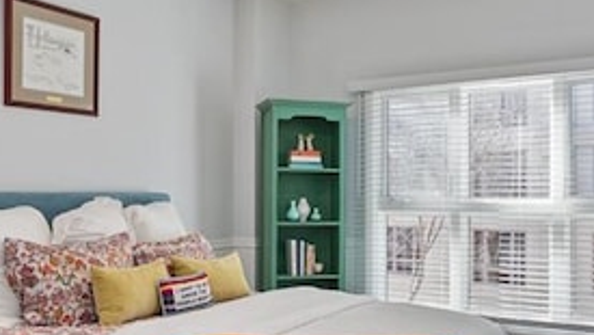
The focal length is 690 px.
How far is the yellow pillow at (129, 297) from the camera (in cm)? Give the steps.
Edge pixels: (90, 277), (167, 277)
True size ≈ 33.4 cm
Size in pixels = 167 - 90 = 77 px
Distance from the camera = focal length * true size / size in pixels = 690 * 33.4 / 77 = 299.3 cm
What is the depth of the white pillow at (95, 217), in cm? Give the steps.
Edge pixels: (50, 226), (124, 211)
True size ≈ 39.0 cm
Size in pixels = sqrt((124 - 50)^2 + (226 - 211)^2) = 76 px
Distance from the camera = focal length * true size / size in pixels = 690 * 39.0 / 76 = 354.1 cm
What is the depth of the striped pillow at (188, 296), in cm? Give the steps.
Edge pixels: (158, 298), (211, 288)
True size ≈ 24.8 cm
Size in pixels = sqrt((211 - 158)^2 + (298 - 288)^2) = 54 px
Distance from the camera = focal length * true size / size in pixels = 690 * 24.8 / 54 = 316.9 cm
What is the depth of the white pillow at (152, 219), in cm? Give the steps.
Edge pixels: (126, 221), (184, 221)
True size ≈ 32.6 cm
Size in pixels = 184 - 126 = 58 px
Distance from the camera = focal length * true size / size in pixels = 690 * 32.6 / 58 = 387.8 cm
